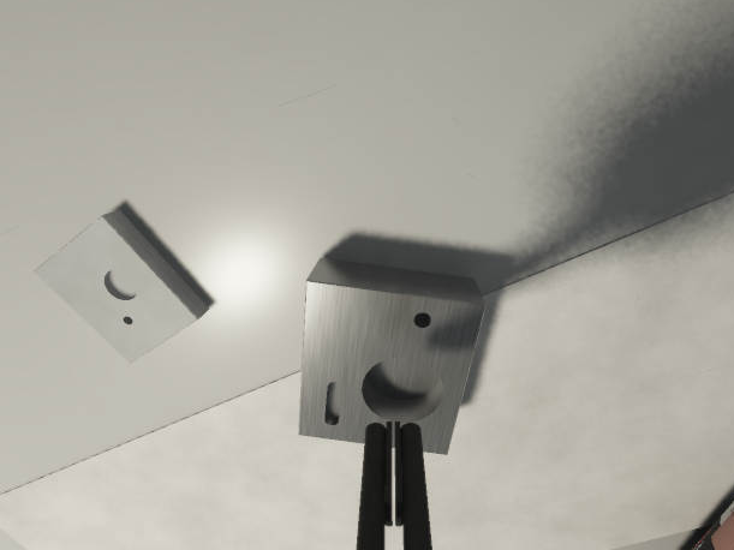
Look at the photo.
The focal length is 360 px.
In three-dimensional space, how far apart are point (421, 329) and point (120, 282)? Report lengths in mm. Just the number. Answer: 153
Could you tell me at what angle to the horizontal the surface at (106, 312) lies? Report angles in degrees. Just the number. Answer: 0
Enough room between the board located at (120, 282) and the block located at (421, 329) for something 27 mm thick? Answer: Yes
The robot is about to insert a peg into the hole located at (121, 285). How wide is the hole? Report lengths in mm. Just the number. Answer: 17
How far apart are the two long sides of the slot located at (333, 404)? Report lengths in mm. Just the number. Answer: 7
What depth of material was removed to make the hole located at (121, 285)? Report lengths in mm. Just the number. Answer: 3
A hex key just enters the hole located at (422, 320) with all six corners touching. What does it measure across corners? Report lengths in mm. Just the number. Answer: 8
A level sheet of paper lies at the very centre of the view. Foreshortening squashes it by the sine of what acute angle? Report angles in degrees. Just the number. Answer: 66
